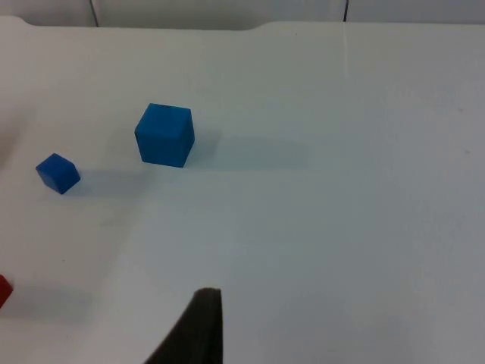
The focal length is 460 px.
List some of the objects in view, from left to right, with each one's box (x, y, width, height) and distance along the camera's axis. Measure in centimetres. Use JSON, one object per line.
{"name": "small blue cube", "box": [36, 153, 44, 41], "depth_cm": 49.6}
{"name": "small blue cube", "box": [135, 103, 60, 65], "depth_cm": 49.7}

